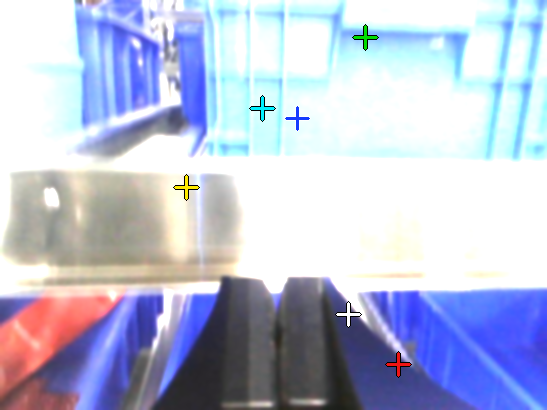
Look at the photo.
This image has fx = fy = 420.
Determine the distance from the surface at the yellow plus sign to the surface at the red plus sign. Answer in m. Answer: 0.241 m
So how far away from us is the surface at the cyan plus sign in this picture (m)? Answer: 0.355 m
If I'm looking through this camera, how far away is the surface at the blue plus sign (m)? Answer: 0.359 m
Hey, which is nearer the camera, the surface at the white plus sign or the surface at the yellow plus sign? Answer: the surface at the white plus sign
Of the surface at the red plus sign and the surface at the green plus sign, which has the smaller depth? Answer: the surface at the red plus sign
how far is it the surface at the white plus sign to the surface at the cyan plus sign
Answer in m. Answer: 0.279 m
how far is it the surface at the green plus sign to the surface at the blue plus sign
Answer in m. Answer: 0.086 m
